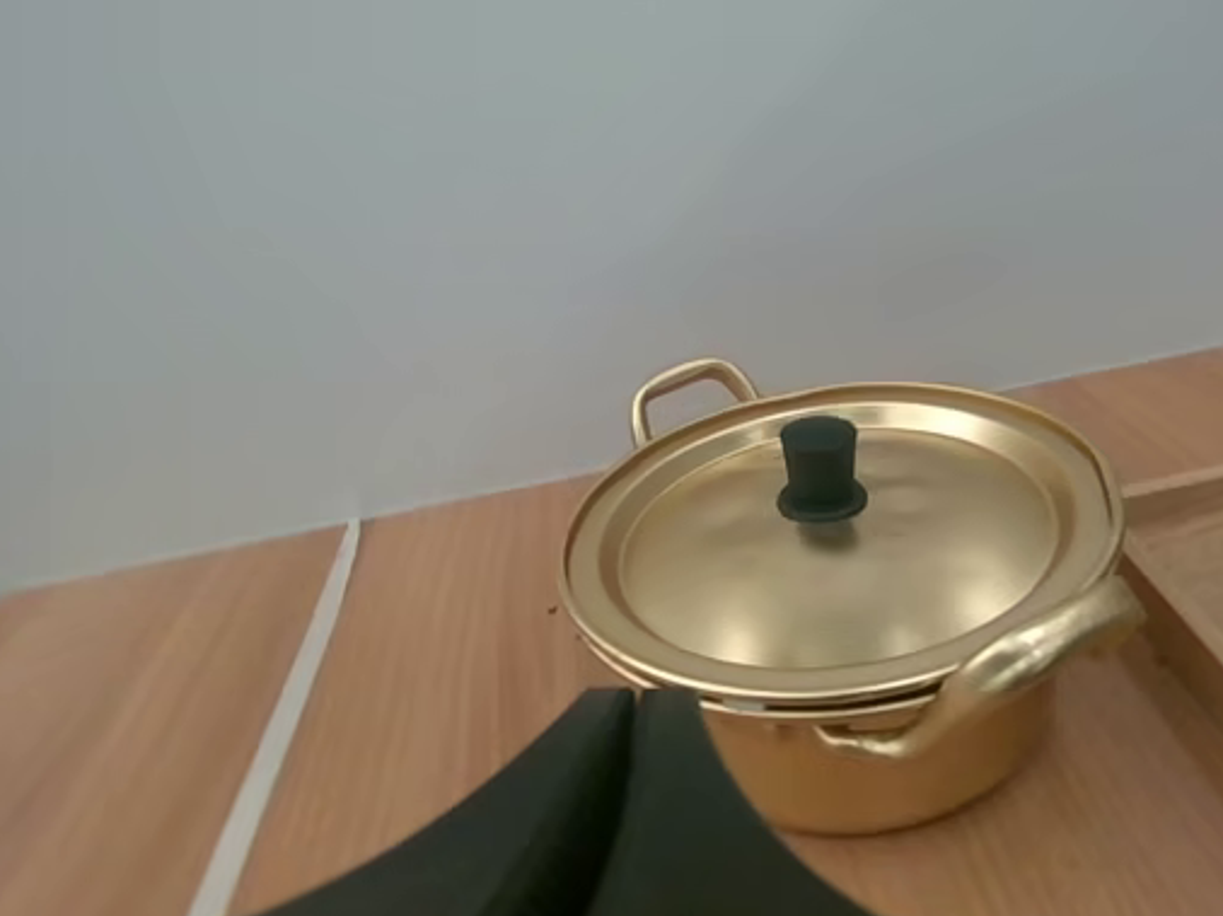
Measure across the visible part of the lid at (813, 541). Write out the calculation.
Real size ~ 16.6 cm
Edges: (576, 519), (1111, 570)
Apparent size = sqrt((1111 - 576)**2 + (570 - 519)**2) = 537 px
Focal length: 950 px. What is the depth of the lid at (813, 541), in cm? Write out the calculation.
Depth = focal length * real size / apparent size = 950 * 16.6 / 537 = 29.4 cm
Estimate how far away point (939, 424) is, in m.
0.338
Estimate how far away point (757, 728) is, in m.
0.238
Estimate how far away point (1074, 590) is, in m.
0.238
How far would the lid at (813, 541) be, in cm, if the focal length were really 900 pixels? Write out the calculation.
Depth = focal length * real size / apparent size = 900 * 16.6 / 537 = 27.8 cm
